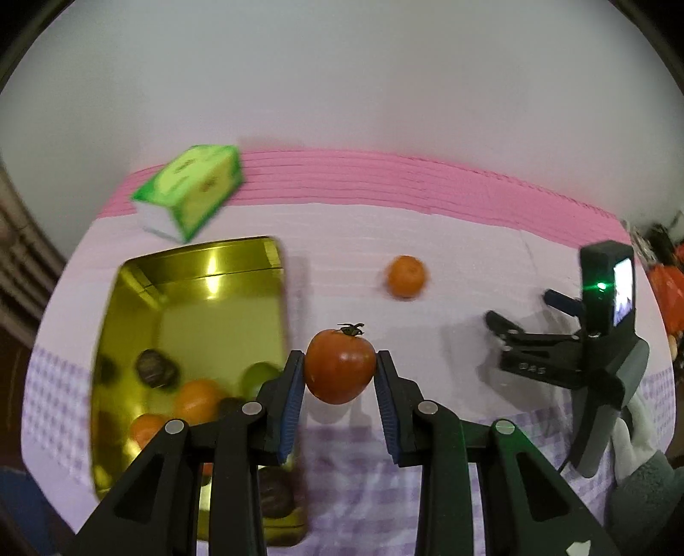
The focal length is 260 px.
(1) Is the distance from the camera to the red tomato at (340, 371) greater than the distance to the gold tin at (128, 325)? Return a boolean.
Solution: false
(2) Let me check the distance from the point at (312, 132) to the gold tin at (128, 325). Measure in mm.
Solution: They're about 373 mm apart.
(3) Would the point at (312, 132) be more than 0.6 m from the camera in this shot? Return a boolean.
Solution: false
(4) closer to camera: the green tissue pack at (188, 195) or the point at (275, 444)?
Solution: the point at (275, 444)
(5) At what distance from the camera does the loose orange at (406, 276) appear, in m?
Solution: Looks like 0.229 m.
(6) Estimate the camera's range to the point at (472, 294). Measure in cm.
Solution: Close to 25.2 cm.
